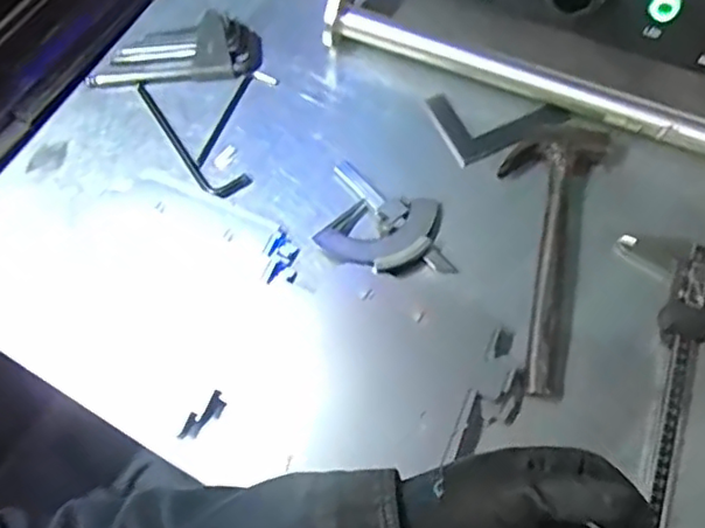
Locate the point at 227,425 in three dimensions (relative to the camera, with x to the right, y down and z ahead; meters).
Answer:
(-0.106, 0.136, 0.574)

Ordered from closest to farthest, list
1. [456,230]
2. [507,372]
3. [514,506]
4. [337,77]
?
[514,506] → [507,372] → [456,230] → [337,77]

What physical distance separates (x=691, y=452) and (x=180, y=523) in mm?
419

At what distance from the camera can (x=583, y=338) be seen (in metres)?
0.601

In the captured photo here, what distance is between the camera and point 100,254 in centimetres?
67.5

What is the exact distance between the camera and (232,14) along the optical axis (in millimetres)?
723

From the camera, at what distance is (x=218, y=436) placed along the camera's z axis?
1.873 feet

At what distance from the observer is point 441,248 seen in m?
0.635

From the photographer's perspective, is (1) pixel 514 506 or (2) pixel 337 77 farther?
(2) pixel 337 77

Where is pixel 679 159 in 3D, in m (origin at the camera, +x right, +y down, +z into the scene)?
(0.318, -0.101, 0.662)

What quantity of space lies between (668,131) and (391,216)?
0.885 ft

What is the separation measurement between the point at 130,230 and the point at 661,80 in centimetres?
55.4

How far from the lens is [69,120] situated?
0.691 metres

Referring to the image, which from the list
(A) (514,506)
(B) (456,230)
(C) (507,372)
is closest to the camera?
(A) (514,506)

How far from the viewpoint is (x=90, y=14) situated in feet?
2.553

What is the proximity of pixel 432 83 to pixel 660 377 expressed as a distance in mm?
356

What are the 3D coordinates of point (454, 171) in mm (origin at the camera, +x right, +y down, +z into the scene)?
(100, -91, 667)

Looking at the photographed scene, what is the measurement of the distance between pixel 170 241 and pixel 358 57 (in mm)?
276

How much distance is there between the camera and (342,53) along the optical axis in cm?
72.0

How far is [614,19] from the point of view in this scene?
1.981 ft

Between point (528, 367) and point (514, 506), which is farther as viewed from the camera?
point (528, 367)

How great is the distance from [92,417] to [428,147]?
0.400 m

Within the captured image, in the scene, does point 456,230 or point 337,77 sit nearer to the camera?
point 456,230
